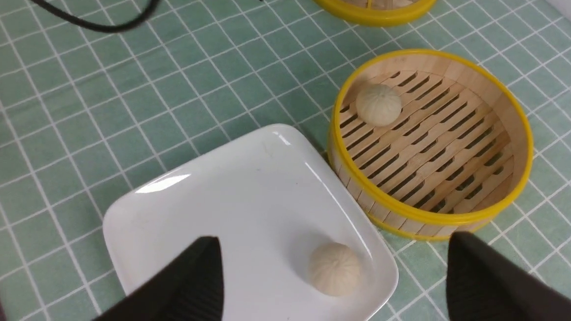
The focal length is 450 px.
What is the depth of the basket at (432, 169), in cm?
51.1
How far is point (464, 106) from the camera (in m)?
0.574
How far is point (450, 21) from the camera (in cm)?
69.3
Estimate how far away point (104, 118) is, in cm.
54.2
